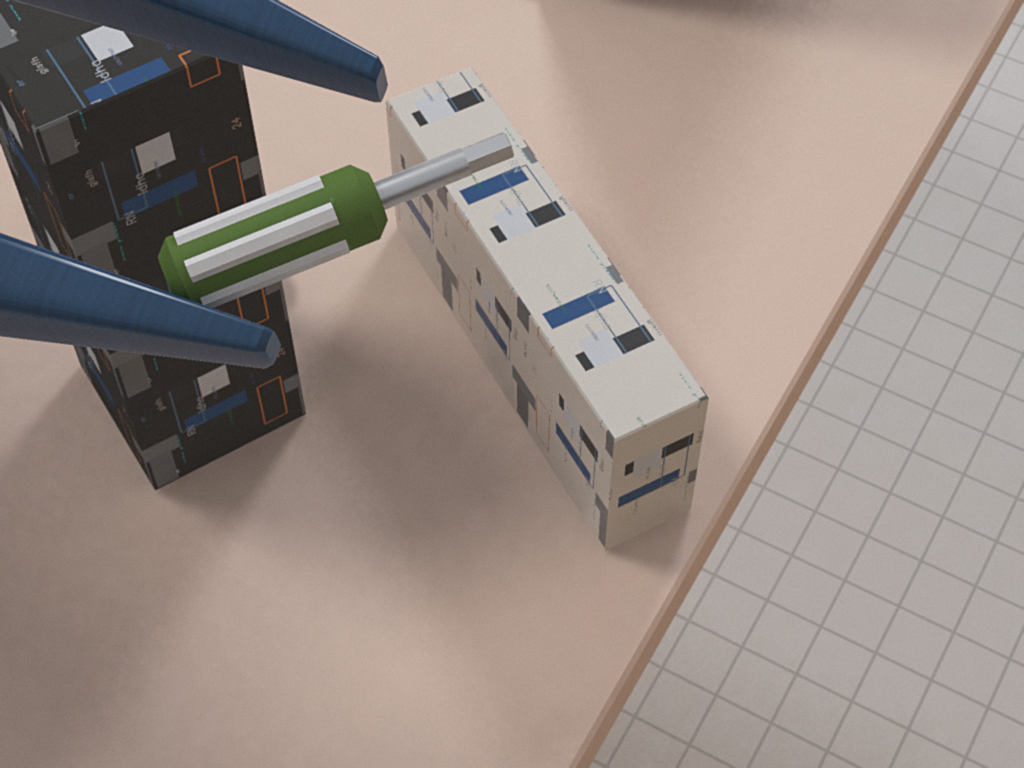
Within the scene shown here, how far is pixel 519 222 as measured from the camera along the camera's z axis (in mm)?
674

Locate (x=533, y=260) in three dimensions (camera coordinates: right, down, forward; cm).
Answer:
(0.8, -4.6, 66.4)

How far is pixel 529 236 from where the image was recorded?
2.199 feet

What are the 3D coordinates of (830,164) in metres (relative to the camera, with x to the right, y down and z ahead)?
(0.141, -0.097, 0.795)

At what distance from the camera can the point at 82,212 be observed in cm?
56.4

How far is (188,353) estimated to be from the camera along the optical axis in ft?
1.22

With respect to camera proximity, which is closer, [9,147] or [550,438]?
[9,147]

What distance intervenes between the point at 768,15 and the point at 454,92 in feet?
0.68

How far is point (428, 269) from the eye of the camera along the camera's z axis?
75.6cm

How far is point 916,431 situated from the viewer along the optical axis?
156.6cm

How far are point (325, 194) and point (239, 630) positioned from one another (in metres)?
0.33

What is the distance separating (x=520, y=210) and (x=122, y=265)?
6.26 inches

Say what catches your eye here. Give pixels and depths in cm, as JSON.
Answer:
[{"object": "screwdriver", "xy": [305, 225], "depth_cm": 36.7}]

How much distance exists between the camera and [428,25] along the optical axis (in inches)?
33.19

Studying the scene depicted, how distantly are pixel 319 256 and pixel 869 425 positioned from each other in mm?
1251

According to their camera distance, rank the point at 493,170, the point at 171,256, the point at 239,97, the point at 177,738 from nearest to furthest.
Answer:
the point at 171,256 < the point at 239,97 < the point at 177,738 < the point at 493,170

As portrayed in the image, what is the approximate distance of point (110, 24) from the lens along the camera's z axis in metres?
0.40

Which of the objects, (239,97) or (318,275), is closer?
(239,97)
